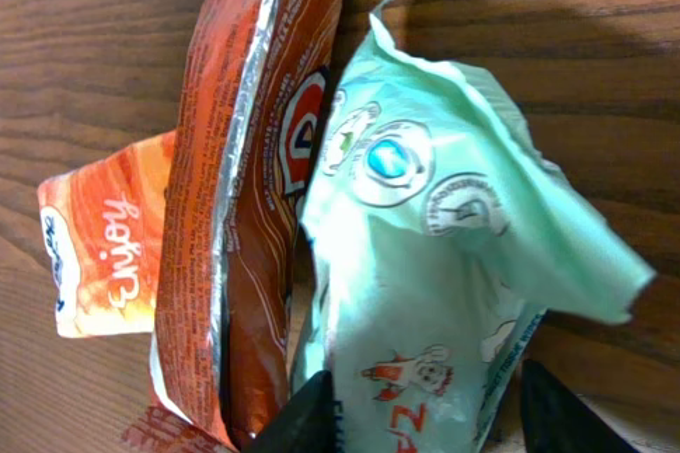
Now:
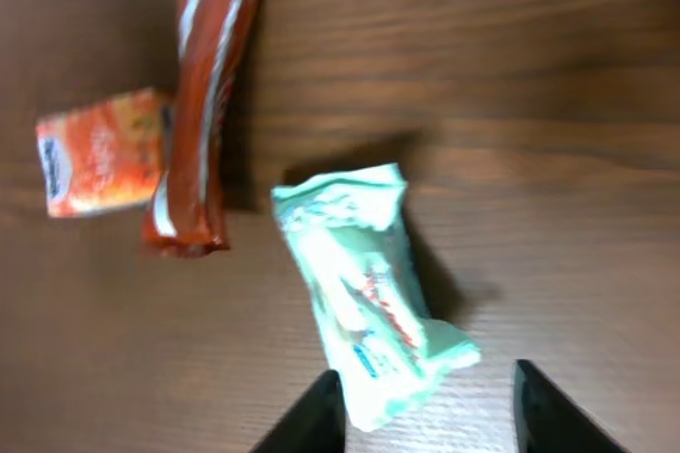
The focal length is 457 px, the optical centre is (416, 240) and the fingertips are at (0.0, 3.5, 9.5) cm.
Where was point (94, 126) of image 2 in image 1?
[110, 190]
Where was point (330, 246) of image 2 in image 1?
out of view
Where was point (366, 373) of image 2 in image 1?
out of view
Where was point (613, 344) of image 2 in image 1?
out of view
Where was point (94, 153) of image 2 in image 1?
[110, 239]
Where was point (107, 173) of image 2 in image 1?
[129, 275]
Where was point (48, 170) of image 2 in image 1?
[53, 260]
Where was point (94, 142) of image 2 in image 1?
[110, 218]
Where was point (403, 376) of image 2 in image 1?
out of view
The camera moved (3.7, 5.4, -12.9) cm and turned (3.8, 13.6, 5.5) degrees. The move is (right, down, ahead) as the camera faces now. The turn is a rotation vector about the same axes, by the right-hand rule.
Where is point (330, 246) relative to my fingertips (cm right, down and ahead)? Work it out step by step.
Match in image 1: out of view, so can't triangulate
Depth by eye: about 18.6 cm
Right of the camera = (x - centre x) * depth / focal length = (330 - 416) * 18.6 / 457 = -3.5 cm
Down from the camera = (y - centre y) * depth / focal length = (246 - 240) * 18.6 / 457 = 0.2 cm
Offset = (right, down, depth) - fingertips = (-3.5, 0.2, 18.6) - (0.0, 3.5, 9.5) = (-3.5, -3.3, 9.1) cm
Would closing now pinch that exact spot? no
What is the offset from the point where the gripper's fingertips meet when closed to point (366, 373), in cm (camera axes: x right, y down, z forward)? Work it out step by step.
Match in image 1: out of view, so can't triangulate
Depth by eye: about 18.8 cm
Right of the camera = (x - centre x) * depth / focal length = (366 - 416) * 18.8 / 457 = -2.1 cm
Down from the camera = (y - centre y) * depth / focal length = (373 - 240) * 18.8 / 457 = 5.5 cm
Offset = (right, down, depth) - fingertips = (-2.1, 5.5, 18.8) - (0.0, 3.5, 9.5) = (-2.1, 2.0, 9.3) cm
Would closing now pinch that exact spot? no
